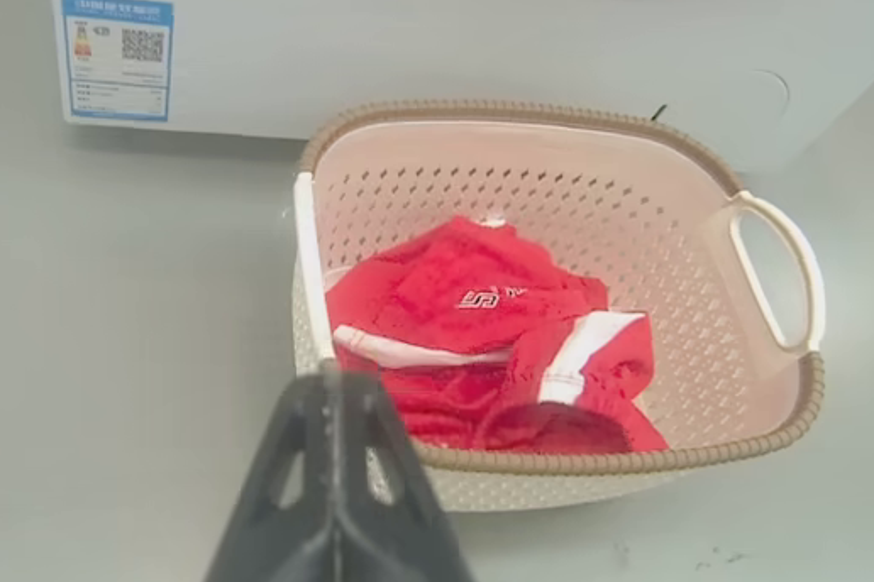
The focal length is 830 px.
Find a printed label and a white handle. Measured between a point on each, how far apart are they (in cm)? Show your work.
Printed label: at (114, 26), depth ≈ 50.7 cm
White handle: at (752, 203), depth ≈ 50.8 cm
Difference in the image plane ≈ 40.7 cm
Depth difference = 50.8 − 50.7 = 0.1 cm
Distance = √(difference in the image plane² + depth difference²) = √(40.7² + 0.1²) = 40.7 cm
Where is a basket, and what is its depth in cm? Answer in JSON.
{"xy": [602, 183], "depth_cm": 56.2}
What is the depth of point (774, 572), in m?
0.565
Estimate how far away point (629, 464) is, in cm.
40.0
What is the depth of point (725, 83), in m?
0.604
